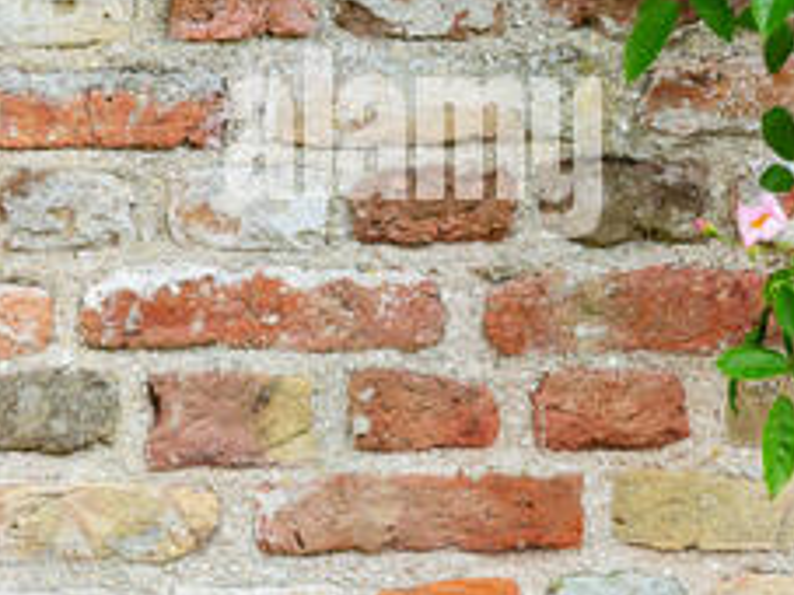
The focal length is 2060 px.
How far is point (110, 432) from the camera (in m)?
1.26
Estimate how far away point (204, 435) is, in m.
1.26
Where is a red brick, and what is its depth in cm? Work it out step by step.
Position in the image: (260, 313)
Opposite edges: (82, 313), (442, 316)
Size in pixels = √((442 - 82)² + (316 - 313)²) = 360 px
Real size ≈ 21.9 cm
Depth = focal length × real size / size in pixels = 2060 × 21.9 / 360 = 125.3 cm
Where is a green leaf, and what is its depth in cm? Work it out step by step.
Position in the image: (781, 446)
Opposite edges: (774, 495), (785, 397)
Size in pixels = √((785 - 774)² + (495 - 397)²) = 99 px
Real size ≈ 5.6 cm
Depth = focal length × real size / size in pixels = 2060 × 5.6 / 99 = 116.5 cm
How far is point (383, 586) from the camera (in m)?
1.26
